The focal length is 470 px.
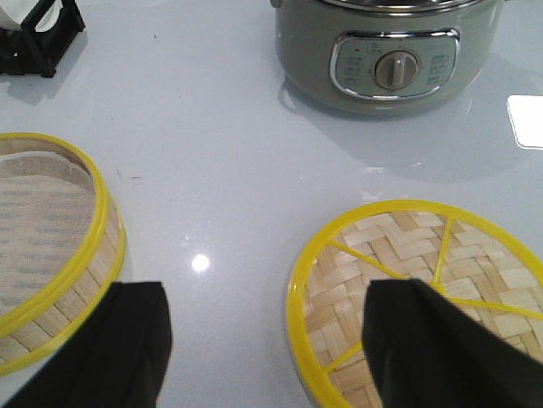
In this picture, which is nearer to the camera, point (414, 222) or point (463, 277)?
point (463, 277)

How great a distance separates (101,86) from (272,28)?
0.247 metres

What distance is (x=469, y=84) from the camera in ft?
1.711

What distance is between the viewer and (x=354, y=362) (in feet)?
1.151

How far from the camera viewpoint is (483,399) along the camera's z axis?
7.0cm

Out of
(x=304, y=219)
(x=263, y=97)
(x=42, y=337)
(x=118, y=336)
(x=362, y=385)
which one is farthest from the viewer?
(x=263, y=97)

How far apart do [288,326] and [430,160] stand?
24.3 cm

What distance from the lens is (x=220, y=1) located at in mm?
709

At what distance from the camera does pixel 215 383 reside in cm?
37.1

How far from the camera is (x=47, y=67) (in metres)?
0.601

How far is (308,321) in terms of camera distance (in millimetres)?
376

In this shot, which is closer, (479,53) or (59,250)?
(59,250)

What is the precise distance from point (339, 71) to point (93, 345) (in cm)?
43.5

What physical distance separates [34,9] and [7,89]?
11.0cm

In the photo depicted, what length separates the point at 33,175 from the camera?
0.467 metres

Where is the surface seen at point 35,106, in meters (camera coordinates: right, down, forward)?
(-0.294, -0.121, 0.580)

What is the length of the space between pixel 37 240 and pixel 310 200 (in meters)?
0.258

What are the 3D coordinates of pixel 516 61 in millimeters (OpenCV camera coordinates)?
(301, -176, 594)

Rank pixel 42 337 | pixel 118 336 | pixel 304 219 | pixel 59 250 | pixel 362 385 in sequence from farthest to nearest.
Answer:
pixel 304 219
pixel 59 250
pixel 42 337
pixel 362 385
pixel 118 336

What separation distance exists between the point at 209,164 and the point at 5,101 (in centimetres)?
29.3

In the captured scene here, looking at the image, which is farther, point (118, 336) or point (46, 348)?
point (46, 348)

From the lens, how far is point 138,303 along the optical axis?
0.308ft

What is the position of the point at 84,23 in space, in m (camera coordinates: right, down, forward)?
(-0.276, -0.266, 0.685)
